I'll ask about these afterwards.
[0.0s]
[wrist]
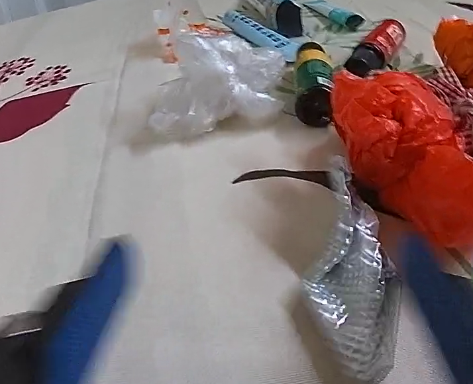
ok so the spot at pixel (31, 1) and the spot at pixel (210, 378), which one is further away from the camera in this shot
the spot at pixel (31, 1)

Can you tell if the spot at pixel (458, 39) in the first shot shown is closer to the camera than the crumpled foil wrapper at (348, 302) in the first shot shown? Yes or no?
no

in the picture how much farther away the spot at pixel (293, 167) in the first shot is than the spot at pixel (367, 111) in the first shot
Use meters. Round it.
approximately 0.05 m

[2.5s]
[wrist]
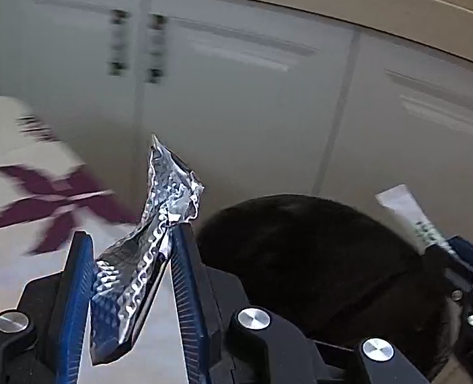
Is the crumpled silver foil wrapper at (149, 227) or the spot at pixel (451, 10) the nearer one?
the crumpled silver foil wrapper at (149, 227)

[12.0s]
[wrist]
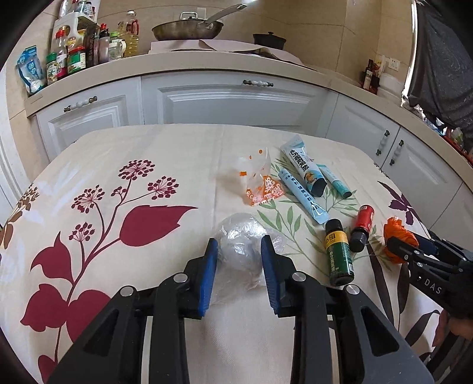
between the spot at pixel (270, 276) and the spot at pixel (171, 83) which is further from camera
the spot at pixel (171, 83)

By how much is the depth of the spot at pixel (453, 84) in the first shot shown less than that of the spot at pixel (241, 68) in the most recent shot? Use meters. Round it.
0.30 m

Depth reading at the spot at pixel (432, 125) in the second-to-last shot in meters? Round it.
approximately 0.54 m

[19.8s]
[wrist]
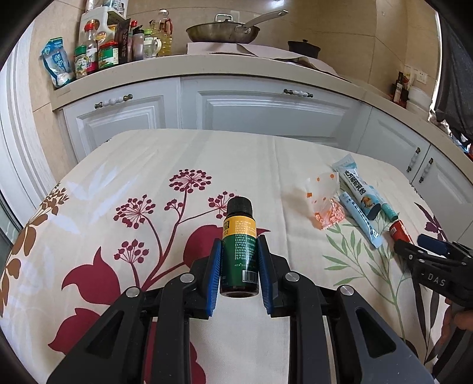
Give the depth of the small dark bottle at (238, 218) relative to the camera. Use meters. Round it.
approximately 0.12 m

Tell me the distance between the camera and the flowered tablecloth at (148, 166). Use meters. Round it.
approximately 0.26 m

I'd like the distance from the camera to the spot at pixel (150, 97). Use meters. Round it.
approximately 0.40 m

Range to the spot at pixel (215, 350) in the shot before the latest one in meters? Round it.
approximately 0.09 m

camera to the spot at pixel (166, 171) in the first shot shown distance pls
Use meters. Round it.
approximately 0.19 m

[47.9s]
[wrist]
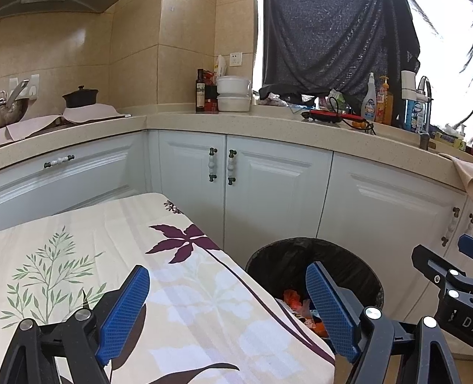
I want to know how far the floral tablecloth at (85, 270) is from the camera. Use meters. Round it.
approximately 0.25 m

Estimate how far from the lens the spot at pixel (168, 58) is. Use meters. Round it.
approximately 0.94 m

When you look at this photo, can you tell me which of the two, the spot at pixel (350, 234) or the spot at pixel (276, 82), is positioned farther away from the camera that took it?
the spot at pixel (276, 82)

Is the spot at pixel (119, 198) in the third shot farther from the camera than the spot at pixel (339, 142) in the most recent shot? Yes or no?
no

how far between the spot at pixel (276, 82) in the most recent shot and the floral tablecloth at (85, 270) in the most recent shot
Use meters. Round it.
approximately 1.25 m

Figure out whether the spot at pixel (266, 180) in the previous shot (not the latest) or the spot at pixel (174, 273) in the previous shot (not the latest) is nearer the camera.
the spot at pixel (174, 273) in the previous shot (not the latest)

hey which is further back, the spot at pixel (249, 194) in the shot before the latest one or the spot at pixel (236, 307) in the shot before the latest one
the spot at pixel (249, 194) in the shot before the latest one

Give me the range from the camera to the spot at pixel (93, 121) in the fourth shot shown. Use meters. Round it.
approximately 0.37 m

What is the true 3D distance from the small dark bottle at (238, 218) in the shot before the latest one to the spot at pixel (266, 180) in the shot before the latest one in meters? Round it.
approximately 0.14 m

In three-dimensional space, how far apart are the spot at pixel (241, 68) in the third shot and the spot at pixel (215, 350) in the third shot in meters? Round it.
approximately 0.66 m

